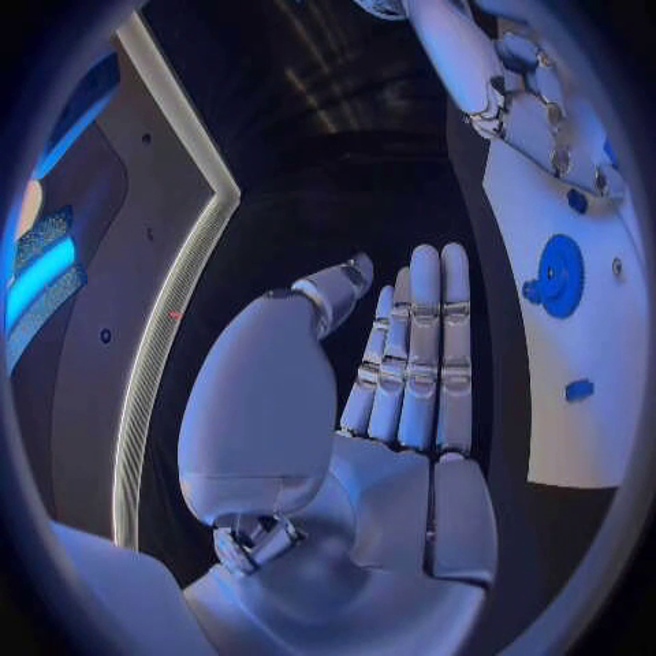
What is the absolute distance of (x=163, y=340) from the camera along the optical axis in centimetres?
111.9
